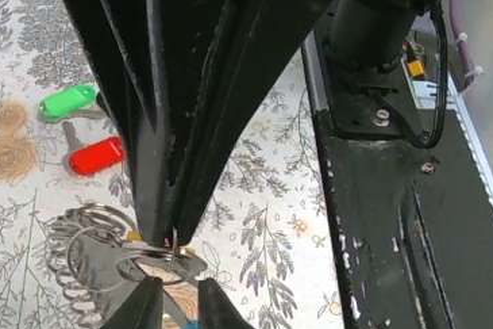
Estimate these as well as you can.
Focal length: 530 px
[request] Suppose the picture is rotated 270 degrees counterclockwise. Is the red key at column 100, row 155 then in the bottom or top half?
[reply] top
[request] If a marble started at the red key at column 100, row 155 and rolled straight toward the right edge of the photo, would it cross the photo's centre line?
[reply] yes
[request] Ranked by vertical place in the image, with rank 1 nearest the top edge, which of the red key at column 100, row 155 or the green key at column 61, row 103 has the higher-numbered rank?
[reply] the red key
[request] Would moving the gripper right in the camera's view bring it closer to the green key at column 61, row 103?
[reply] no
